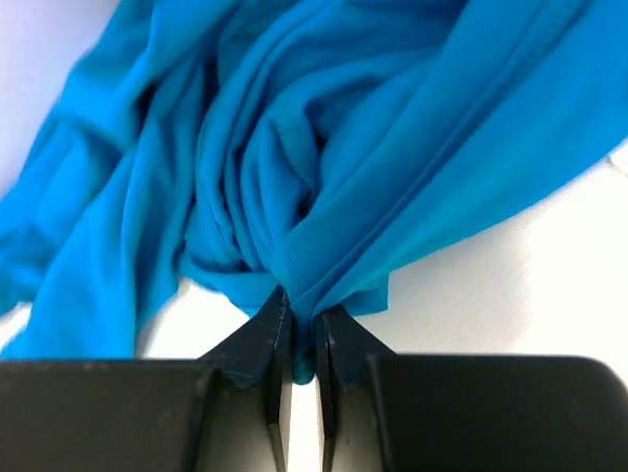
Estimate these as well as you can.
Question: depth check: the spot at pixel (592,463) beyond the t-shirt at (318,141)?
Answer: Nope.

Question: 59 millimeters — is the spot at pixel (276,302) closer than that to the camera?
Answer: Nope.

Question: Not the pixel distance, the real one: how far is the spot at pixel (348,183) from the spot at pixel (161,136)? Roughly is fine.
Answer: 76 millimeters or so.

Question: What's the distance to the spot at pixel (334,216) from the camera position? Roughly is fine.
Answer: Looks like 119 millimeters.

Question: need distance the t-shirt at (318,141) to the spot at pixel (334,216)
Roughly is fine.
Answer: My estimate is 35 millimeters.

Question: Which one is farther, camera-wise: the spot at pixel (161,136) or the spot at pixel (348,183)?
Answer: Probably the spot at pixel (161,136).

